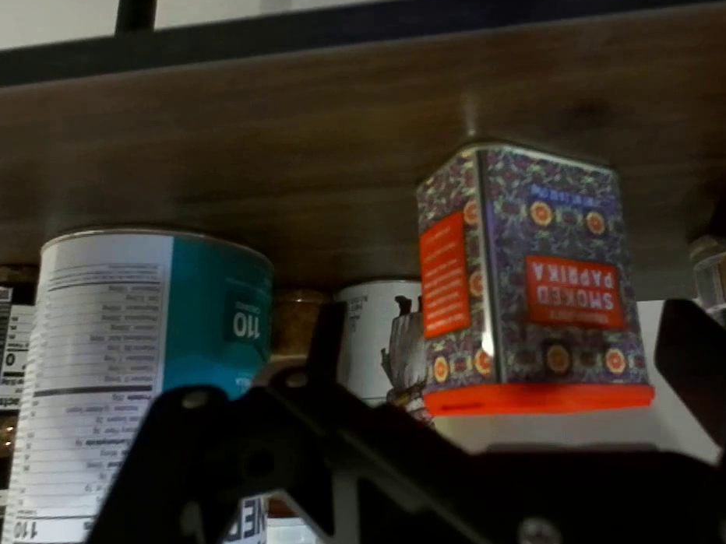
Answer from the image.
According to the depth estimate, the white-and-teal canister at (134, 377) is 218 mm from the camera.
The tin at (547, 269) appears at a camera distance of 161 mm.
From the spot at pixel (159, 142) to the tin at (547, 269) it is 120 mm.
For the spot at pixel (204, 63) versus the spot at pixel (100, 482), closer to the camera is the spot at pixel (204, 63).
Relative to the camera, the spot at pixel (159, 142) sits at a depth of 174 mm.
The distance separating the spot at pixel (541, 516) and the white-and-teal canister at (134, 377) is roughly 182 mm.
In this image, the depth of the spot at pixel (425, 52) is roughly 136 mm.
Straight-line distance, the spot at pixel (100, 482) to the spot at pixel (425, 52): 179 mm.
